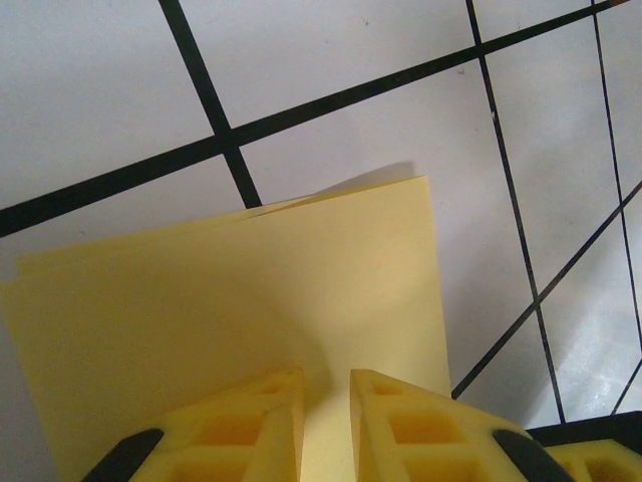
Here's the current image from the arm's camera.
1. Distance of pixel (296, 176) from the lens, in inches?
About 3.7 inches.
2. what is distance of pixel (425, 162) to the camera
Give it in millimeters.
About 119 millimeters.
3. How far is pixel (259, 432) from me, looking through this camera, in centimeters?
About 7.1 centimeters.
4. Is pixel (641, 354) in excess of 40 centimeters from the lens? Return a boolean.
False
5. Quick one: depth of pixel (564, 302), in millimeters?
About 177 millimeters.
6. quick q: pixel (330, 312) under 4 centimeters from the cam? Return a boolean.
False
